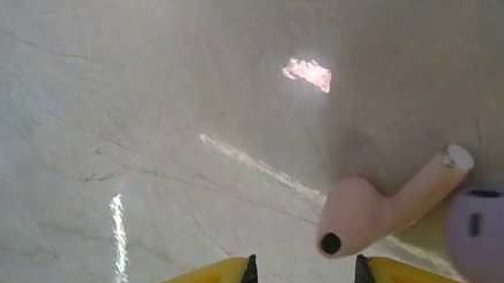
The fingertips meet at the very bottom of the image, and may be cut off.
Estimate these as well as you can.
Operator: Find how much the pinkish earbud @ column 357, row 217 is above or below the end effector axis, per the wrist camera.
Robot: 0.7 inches up
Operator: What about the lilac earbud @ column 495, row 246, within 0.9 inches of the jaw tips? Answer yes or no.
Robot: No
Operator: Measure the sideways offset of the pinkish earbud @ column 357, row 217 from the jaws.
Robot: 0.4 inches right
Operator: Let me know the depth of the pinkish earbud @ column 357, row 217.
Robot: 3.2 inches
